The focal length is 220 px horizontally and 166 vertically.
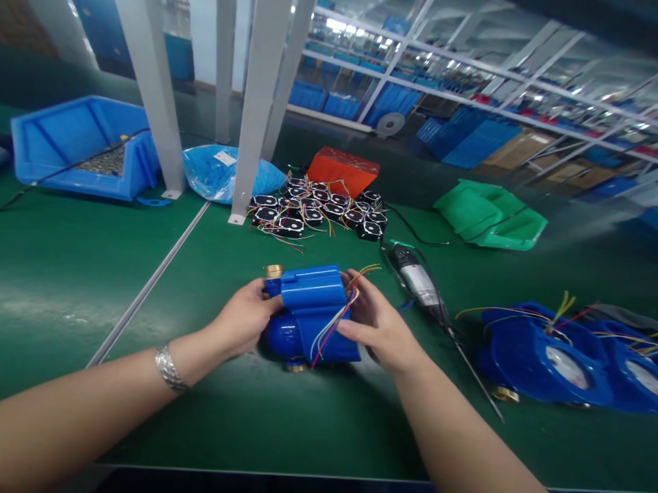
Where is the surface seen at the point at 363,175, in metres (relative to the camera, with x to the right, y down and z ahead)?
(0.080, -0.226, 0.553)

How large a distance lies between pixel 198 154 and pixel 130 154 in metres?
0.129

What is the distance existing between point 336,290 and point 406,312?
0.260 metres

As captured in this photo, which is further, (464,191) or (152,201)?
(464,191)

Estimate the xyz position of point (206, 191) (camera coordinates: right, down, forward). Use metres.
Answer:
(-0.238, -0.144, 0.387)

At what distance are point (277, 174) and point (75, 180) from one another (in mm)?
361

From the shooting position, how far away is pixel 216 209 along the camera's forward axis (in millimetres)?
404

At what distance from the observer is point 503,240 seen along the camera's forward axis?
0.639 meters

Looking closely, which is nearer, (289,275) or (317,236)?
(289,275)

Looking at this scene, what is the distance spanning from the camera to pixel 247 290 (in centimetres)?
23.8

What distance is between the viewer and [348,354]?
0.225m

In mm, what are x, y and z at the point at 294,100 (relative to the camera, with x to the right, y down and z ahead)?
(-561, -3114, 3445)

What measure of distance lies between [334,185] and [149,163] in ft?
1.334

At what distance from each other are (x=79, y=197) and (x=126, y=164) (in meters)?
0.136

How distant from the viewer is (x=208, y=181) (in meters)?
0.397

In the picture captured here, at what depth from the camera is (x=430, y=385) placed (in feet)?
0.704

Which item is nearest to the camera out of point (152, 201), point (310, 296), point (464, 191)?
point (310, 296)

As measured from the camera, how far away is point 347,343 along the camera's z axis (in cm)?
22.1

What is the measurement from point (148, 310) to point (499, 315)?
1.613ft

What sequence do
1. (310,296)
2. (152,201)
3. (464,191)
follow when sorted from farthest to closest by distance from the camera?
1. (464,191)
2. (152,201)
3. (310,296)

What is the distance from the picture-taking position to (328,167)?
0.542 meters

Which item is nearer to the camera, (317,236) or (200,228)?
(200,228)

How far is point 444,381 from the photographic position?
22.3 centimetres
